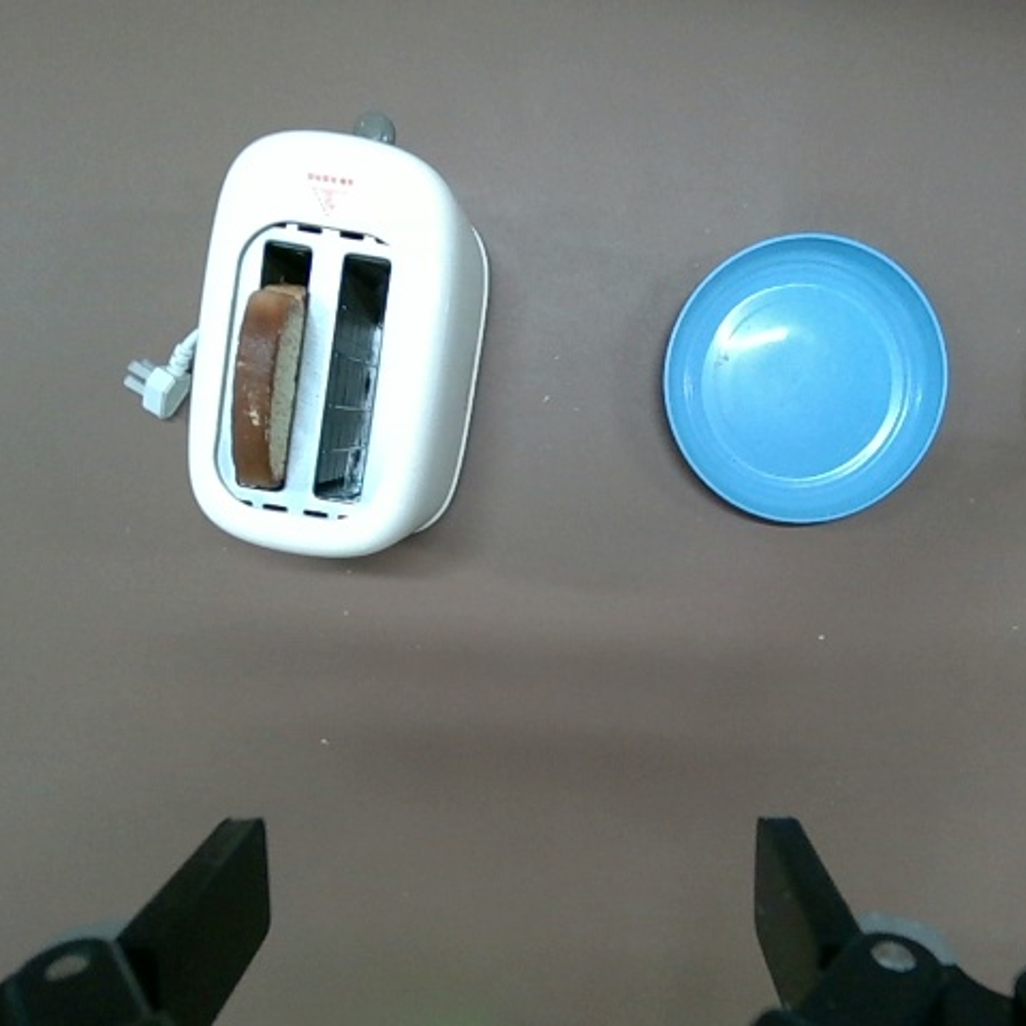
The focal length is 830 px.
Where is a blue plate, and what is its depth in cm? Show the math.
Location: (804, 362)
Opposite edges: (805, 236), (805, 522)
Size in pixels = 522 − 236 = 286 px
Physical size ≈ 19.9 cm
Distance from the camera = focal length × physical size ÷ size in pixels = 830 × 19.9 ÷ 286 = 57.8 cm
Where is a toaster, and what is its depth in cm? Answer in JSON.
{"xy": [338, 223], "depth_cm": 42.5}
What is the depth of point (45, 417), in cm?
59.5
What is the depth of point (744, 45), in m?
0.572
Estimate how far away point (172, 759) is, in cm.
62.7
